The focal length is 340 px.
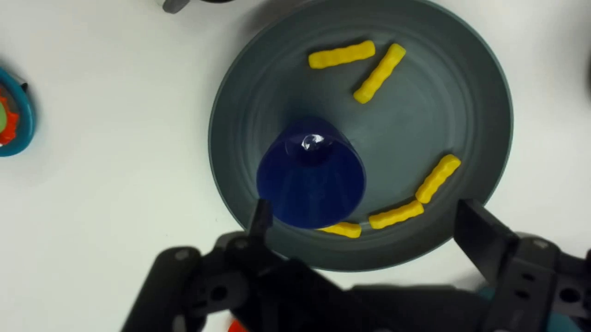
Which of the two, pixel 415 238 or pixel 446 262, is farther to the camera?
pixel 446 262

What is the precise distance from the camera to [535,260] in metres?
0.105

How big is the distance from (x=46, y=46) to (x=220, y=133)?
0.164 m

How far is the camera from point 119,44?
0.283 m

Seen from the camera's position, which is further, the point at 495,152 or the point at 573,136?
the point at 573,136

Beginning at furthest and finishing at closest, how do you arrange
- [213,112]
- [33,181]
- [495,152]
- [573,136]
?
[33,181] > [573,136] > [495,152] > [213,112]

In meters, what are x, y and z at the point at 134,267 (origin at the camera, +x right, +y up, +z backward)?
(-0.188, -0.116, -0.392)

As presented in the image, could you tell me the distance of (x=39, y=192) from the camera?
1.144 feet

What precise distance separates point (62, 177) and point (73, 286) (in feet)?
0.504

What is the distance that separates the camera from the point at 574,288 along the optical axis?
0.366ft

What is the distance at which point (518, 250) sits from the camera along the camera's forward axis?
112 millimetres

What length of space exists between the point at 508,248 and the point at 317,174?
0.577 ft

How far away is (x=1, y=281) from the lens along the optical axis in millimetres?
406

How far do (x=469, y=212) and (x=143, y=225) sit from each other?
0.328m

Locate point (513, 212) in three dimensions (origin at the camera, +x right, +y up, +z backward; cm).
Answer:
(22.5, -4.8, -35.2)

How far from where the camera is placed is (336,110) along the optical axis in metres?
0.301

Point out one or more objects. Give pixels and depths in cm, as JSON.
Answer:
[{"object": "blue cup", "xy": [311, 184], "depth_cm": 28.1}]

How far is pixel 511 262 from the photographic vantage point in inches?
3.85
